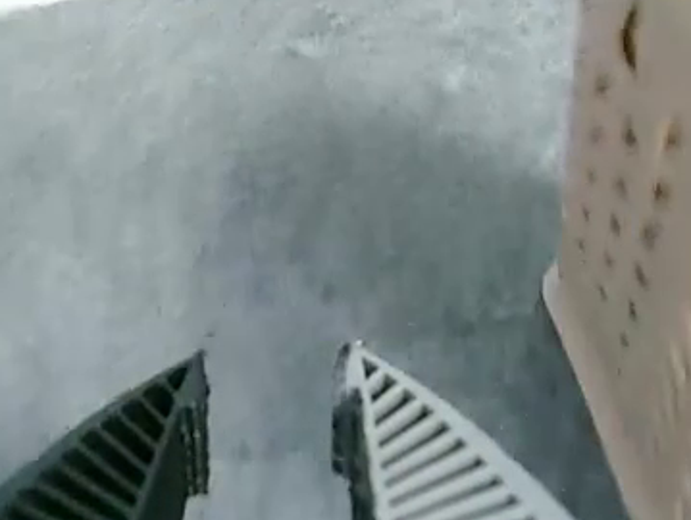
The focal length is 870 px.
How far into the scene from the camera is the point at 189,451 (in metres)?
0.12

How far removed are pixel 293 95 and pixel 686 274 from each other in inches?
8.37

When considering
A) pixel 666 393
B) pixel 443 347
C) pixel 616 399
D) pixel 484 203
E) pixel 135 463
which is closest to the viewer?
pixel 135 463

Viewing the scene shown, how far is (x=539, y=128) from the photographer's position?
1.089 feet

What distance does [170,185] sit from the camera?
341mm

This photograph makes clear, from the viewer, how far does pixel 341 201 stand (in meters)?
0.33

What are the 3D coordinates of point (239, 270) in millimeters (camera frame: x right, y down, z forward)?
(-38, 4, 313)

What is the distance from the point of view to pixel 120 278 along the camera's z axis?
0.32 m

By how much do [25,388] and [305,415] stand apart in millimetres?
101

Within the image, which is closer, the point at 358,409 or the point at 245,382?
the point at 358,409

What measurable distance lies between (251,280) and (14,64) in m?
0.18

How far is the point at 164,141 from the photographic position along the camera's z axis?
355 millimetres

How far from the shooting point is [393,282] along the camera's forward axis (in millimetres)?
302

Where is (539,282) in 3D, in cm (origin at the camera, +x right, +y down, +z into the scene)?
(6.3, 0.7, 29.4)

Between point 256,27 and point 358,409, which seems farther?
point 256,27

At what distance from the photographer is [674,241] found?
183mm

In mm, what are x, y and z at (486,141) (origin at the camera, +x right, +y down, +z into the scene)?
(52, -44, 332)

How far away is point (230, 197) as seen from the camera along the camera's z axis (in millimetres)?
334

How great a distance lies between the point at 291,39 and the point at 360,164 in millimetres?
81

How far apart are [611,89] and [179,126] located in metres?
0.21

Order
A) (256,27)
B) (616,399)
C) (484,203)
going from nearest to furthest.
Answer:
1. (616,399)
2. (484,203)
3. (256,27)

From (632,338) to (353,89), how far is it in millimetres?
175

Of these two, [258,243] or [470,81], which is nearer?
[258,243]
